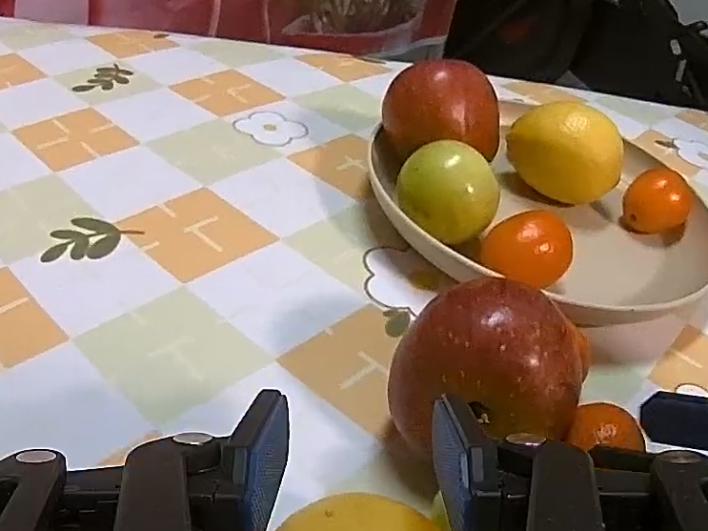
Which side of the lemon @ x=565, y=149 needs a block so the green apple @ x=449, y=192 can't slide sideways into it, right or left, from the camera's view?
left

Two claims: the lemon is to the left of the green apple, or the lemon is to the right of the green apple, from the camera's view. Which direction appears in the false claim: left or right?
left

